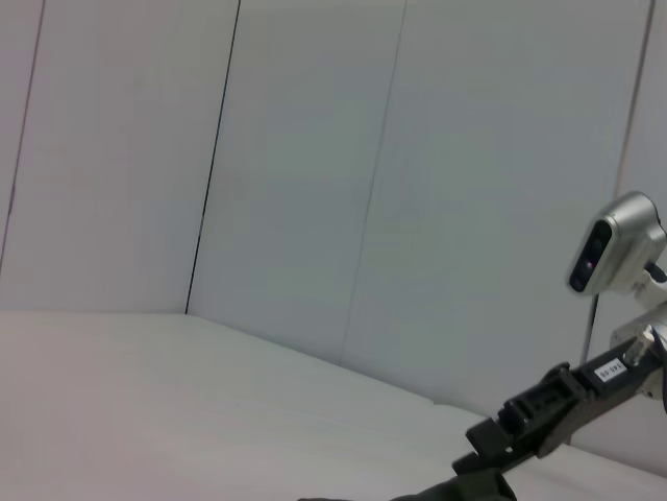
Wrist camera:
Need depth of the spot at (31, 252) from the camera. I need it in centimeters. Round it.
Around 103cm
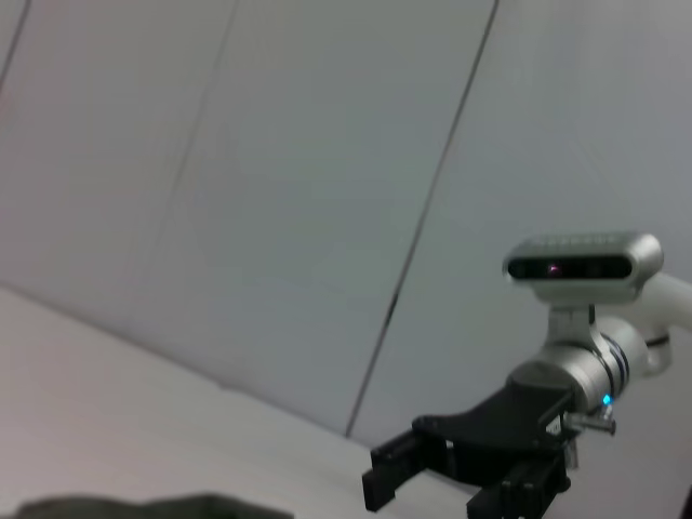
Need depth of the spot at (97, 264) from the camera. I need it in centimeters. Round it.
Around 105cm
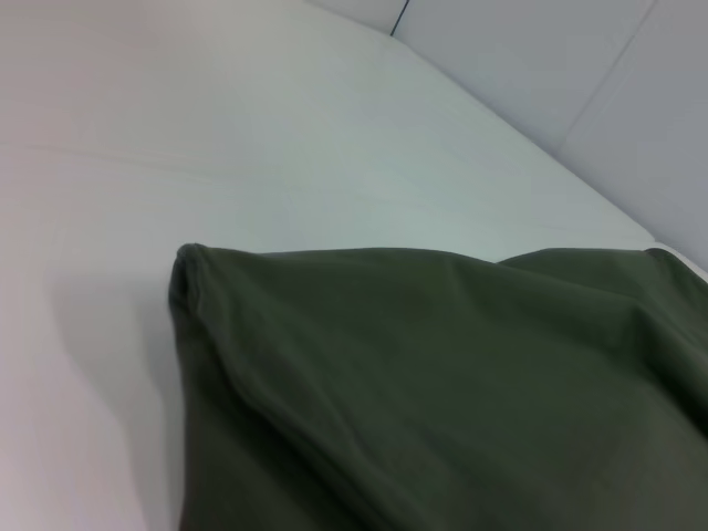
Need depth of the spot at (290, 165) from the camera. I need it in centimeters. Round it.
Around 47cm
